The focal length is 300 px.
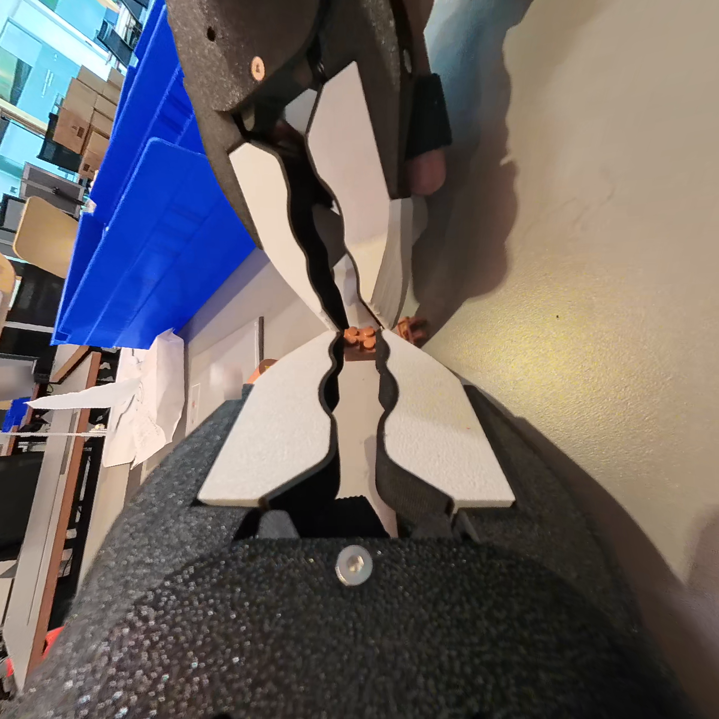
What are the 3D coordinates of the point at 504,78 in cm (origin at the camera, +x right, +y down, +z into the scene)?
(7.4, -14.2, 15.3)

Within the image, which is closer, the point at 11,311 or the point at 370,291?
the point at 370,291

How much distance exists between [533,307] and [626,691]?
11.3 cm

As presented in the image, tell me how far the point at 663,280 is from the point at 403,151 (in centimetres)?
9.6

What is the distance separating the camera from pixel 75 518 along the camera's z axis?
1372 millimetres

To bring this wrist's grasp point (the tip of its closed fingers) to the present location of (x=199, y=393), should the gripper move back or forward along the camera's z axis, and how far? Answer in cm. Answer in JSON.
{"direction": "forward", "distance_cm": 15.6}

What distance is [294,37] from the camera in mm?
94

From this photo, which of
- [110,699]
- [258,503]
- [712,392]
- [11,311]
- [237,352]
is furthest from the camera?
[11,311]

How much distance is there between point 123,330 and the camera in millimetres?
340

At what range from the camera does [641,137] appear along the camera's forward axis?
0.367 ft

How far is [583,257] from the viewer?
116 mm

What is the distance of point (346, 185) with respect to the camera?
0.111 metres

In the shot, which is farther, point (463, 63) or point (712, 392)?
point (463, 63)

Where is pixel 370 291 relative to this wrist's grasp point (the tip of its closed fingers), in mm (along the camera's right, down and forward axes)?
(5, -18, -17)

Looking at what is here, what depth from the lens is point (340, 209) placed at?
0.383ft

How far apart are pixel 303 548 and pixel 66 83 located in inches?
280.50

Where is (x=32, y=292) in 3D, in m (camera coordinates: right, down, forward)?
(-2.024, -0.414, 1.866)

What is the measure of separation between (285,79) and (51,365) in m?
2.639

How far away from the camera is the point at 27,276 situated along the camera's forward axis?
187.0 centimetres

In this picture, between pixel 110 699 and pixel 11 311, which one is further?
pixel 11 311

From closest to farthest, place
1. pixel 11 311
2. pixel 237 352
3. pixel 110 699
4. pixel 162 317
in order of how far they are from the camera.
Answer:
pixel 110 699 → pixel 237 352 → pixel 162 317 → pixel 11 311

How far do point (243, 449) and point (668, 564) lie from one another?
12.4 centimetres

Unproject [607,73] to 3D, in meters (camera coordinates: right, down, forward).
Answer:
(0.101, -0.117, 0.123)

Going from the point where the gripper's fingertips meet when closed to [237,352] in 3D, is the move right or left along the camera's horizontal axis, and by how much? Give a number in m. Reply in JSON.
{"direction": "left", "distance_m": 0.107}

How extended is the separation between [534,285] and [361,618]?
0.422ft

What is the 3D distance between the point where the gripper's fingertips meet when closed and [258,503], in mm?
93

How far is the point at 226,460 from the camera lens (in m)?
0.070
